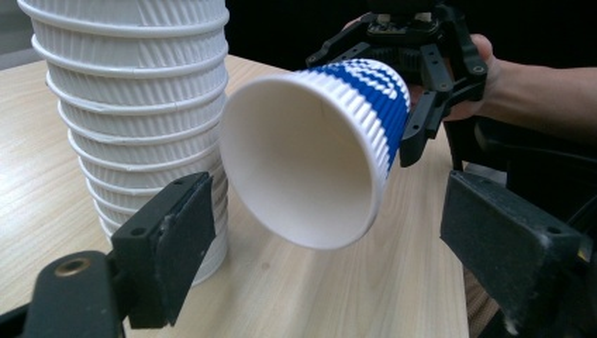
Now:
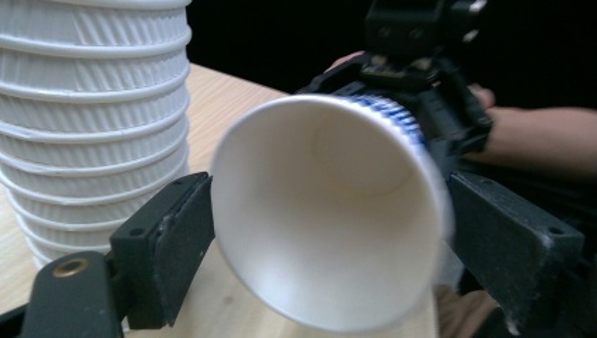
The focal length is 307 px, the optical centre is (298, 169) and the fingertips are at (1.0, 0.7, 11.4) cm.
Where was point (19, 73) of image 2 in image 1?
[94, 54]
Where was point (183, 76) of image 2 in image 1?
[223, 54]
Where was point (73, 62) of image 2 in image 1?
[137, 42]
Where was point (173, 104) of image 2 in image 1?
[216, 79]
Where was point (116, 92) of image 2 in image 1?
[170, 68]
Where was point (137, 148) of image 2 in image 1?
[187, 119]
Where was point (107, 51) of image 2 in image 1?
[163, 31]
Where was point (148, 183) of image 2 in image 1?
[196, 152]
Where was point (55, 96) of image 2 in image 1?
[122, 73]
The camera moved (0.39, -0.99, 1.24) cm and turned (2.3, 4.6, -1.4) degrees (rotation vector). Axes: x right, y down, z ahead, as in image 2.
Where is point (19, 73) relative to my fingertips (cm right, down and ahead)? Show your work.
Same point in image 1: (94, 54)
Lens distortion: small
With the camera's turn undone = (94, 54) rotated by (-2.3, -4.6, 1.4) degrees = (63, 56)
Parallax in x = 63 - 19 = 44 px
Pixels from centre = 63 - 298 = -235 px
Depth = (focal length · move right - pixels from centre · move ahead) / parallax = (307 · 0.39 - (-235) · 1.24) / 44 = (119.73 - (-291.4)) / 44 = 411.13 / 44 = 9.3 cm
Right of the camera = (x - centre x) · depth / focal length = (19 - 298) · 9.3 / 307 = -8.5 cm
Down from the camera = (y - centre y) · depth / focal length = (73 - 169) · 9.3 / 307 = -2.9 cm
From the fingertips = (right, down, depth) - fingertips = (-8.5, -2.9, 9.3) - (1.0, 0.7, 11.4) = (-9.5, -3.6, -2.1) cm
Between the fingers? no
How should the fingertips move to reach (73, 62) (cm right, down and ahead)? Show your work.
Same point in image 1: (137, 42)
Lens distortion: small
With the camera's turn undone = (137, 42) rotated by (-2.3, -4.6, 1.4) degrees = (110, 46)
Parallax in x = 110 - 73 = 37 px
Pixels from centre = 110 - 298 = -188 px
Depth = (focal length · move right - pixels from centre · move ahead) / parallax = (307 · 0.39 - (-188) · 1.24) / 37 = (119.73 - (-233.12)) / 37 = 352.85 / 37 = 9.5 cm
Right of the camera = (x - centre x) · depth / focal length = (73 - 298) · 9.5 / 307 = -7.0 cm
Down from the camera = (y - centre y) · depth / focal length = (62 - 169) · 9.5 / 307 = -3.3 cm
From the fingertips = (right, down, depth) - fingertips = (-7.0, -3.3, 9.5) - (1.0, 0.7, 11.4) = (-8.0, -4.0, -1.9) cm
Between the fingers? no
